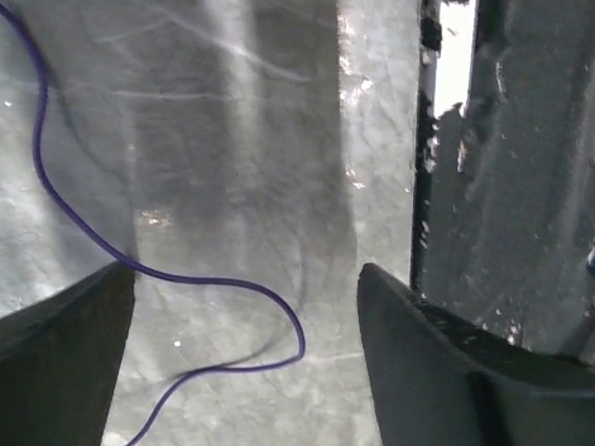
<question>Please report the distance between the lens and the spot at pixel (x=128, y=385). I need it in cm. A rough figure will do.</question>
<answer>18 cm</answer>
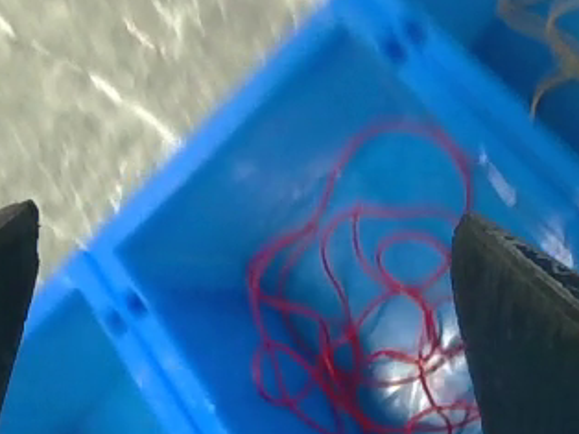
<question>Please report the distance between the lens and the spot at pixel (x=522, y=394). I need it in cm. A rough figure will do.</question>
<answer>11 cm</answer>
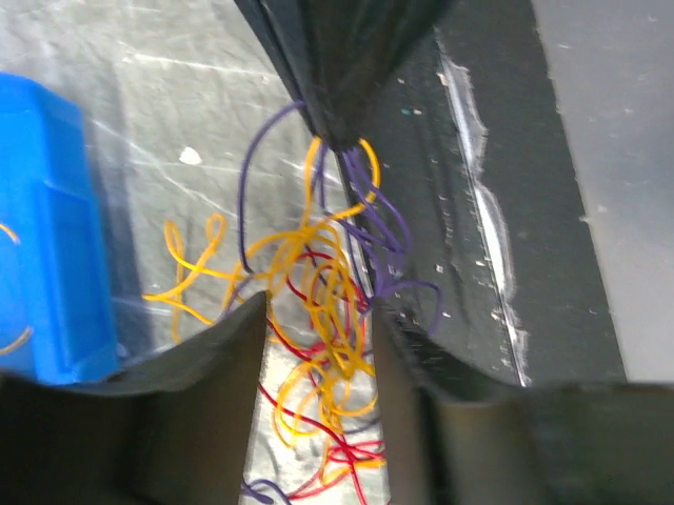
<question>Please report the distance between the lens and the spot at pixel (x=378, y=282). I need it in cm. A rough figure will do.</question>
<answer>21 cm</answer>
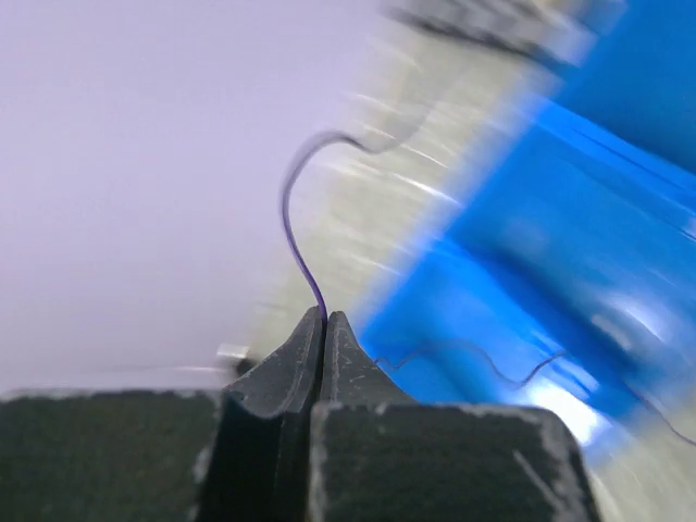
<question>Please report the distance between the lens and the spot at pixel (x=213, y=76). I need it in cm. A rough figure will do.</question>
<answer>56 cm</answer>
